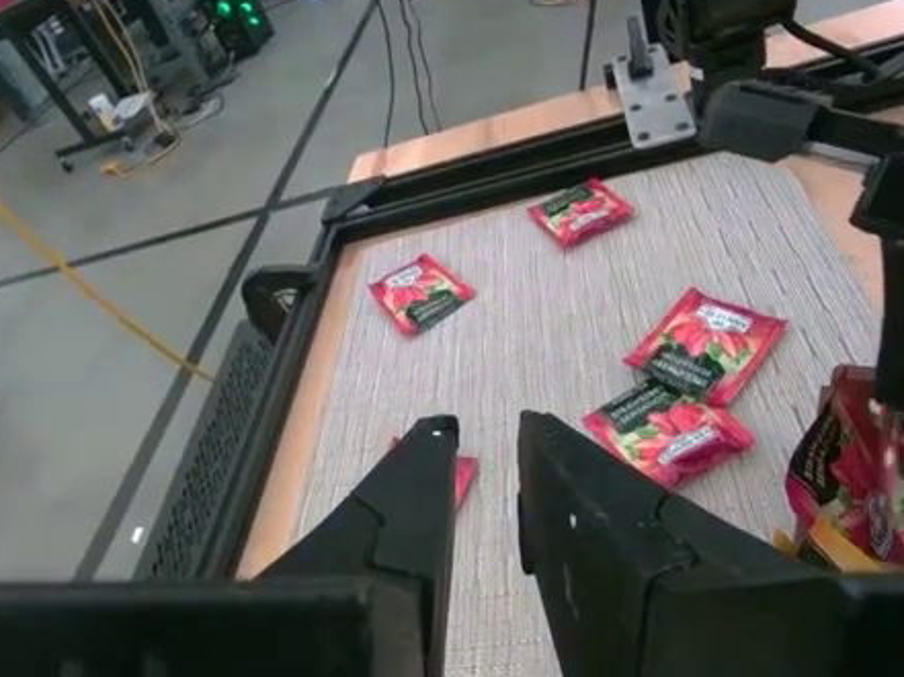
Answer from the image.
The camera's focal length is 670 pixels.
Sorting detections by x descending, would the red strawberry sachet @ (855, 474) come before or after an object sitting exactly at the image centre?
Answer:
Before
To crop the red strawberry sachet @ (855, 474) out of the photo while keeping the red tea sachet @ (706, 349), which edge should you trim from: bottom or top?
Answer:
Bottom
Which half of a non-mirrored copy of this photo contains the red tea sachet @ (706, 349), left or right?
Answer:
Right
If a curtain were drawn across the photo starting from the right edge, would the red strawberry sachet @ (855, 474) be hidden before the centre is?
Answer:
Yes
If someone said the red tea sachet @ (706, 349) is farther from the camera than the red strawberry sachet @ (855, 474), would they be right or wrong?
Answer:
Right
